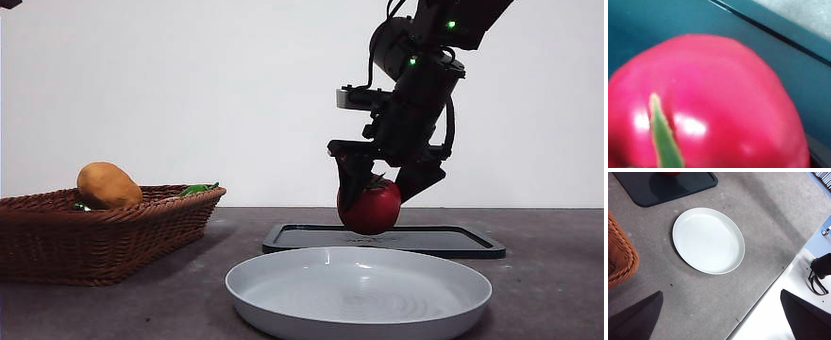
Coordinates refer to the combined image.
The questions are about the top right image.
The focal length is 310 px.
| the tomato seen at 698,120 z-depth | 83 mm |
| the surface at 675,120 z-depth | 84 mm |
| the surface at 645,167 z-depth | 83 mm |
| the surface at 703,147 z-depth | 82 mm |
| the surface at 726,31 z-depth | 169 mm |
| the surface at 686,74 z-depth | 89 mm |
